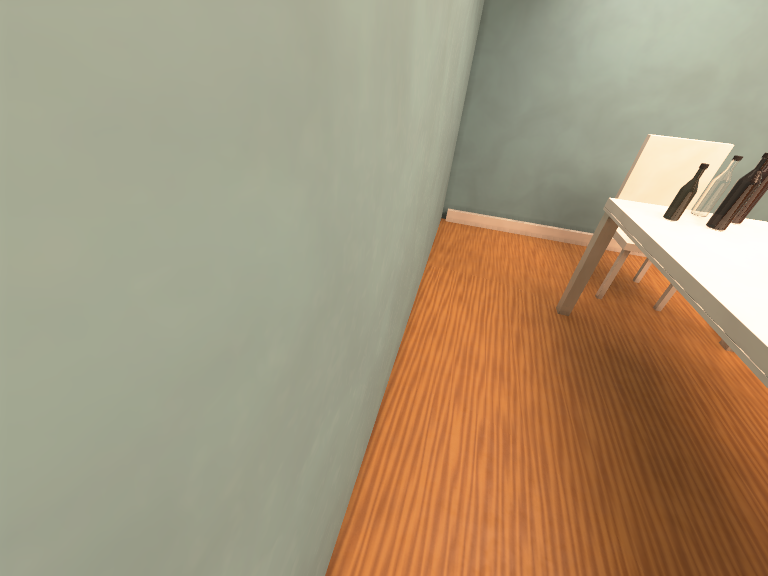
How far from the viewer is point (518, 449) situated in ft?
4.13

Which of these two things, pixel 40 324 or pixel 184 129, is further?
pixel 184 129

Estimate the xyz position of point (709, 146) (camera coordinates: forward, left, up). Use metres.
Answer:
(1.919, -2.018, 0.877)

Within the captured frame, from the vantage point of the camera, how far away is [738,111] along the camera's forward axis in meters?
2.24

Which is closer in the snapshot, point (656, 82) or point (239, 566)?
point (239, 566)

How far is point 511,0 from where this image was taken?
2.25m

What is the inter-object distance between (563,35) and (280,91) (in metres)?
3.01

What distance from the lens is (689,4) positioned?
203.6 centimetres

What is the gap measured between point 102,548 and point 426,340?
1.63 meters

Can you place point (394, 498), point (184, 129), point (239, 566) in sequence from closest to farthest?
point (184, 129) < point (239, 566) < point (394, 498)

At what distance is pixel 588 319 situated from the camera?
2.02 metres

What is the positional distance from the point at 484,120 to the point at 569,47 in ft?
2.35

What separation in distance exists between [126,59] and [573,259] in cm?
313.9

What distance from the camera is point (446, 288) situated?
217.7 cm

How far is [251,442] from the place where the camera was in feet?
0.95

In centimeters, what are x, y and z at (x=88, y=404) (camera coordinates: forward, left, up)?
(13.7, 13.1, -5.2)

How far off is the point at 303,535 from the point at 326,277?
1.618 ft

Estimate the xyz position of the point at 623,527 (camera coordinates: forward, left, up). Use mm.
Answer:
(1061, -821, -821)

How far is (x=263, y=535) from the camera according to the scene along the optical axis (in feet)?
1.22

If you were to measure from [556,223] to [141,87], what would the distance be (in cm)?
339.3

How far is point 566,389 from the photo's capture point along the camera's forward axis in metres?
1.53

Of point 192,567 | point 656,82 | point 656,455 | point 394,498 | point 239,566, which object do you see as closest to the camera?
point 192,567
